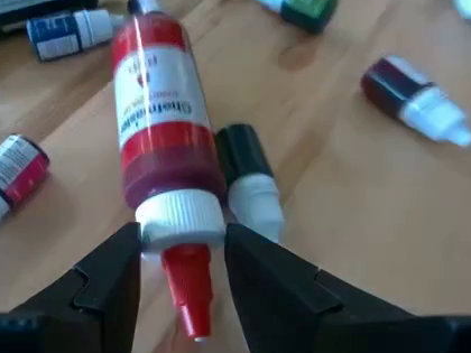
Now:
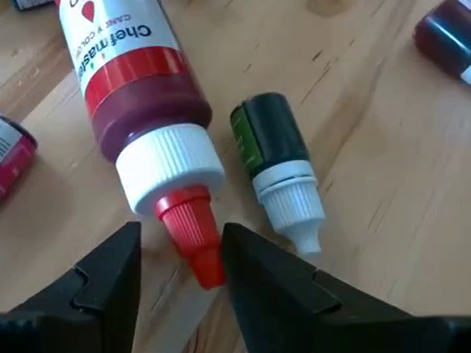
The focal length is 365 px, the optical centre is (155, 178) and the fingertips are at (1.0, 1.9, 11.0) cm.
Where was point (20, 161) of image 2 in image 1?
[35, 175]
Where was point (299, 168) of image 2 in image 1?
[264, 182]
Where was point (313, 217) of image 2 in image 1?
[274, 221]
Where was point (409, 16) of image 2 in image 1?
[360, 70]
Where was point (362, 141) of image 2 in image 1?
[321, 168]
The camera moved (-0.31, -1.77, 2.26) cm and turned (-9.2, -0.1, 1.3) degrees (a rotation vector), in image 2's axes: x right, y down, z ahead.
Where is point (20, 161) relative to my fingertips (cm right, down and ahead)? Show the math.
Match in image 1: (35, 175)
Lens distortion: small
Without the rotation = (35, 175) rotated by (9.2, 0.1, -1.3) degrees = (33, 119)
Disparity in y = 119 - 161 = -42 px
Pixels from centre = 119 - 178 = -59 px
Depth = (focal length × move down - pixels from centre × move ahead) / disparity = (365 × (-1.77) - (-59) × 2.26) / (-42) = (-646.05 - (-133.34)) / (-42) = -512.71 / (-42) = 12.2 cm
Right of the camera = (x - centre x) × depth / focal length = (20 - 155) × 12.2 / 365 = -4.5 cm
Down from the camera = (y - centre y) × depth / focal length = (161 - 178) × 12.2 / 365 = -0.6 cm
From the fingertips = (right, down, depth) - fingertips = (-4.5, -0.6, 12.2) - (1.0, 1.9, 11.0) = (-5.5, -2.5, 1.2) cm
Between the fingers? no
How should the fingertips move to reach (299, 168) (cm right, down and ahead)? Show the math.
Match in image 1: (264, 182)
Lens distortion: small
Without the rotation = (264, 182) rotated by (9.2, 0.1, -1.3) degrees = (265, 120)
Disparity in y = 120 - 168 = -48 px
Pixels from centre = 120 - 178 = -58 px
Depth = (focal length × move down - pixels from centre × move ahead) / disparity = (365 × (-1.77) - (-58) × 2.26) / (-48) = (-646.05 - (-131.08)) / (-48) = -514.97 / (-48) = 10.7 cm
Right of the camera = (x - centre x) × depth / focal length = (299 - 155) × 10.7 / 365 = 4.2 cm
Down from the camera = (y - centre y) × depth / focal length = (168 - 178) × 10.7 / 365 = -0.3 cm
From the fingertips = (right, down, depth) - fingertips = (4.2, -0.3, 10.7) - (1.0, 1.9, 11.0) = (3.2, -2.2, -0.3) cm
Between the fingers? no
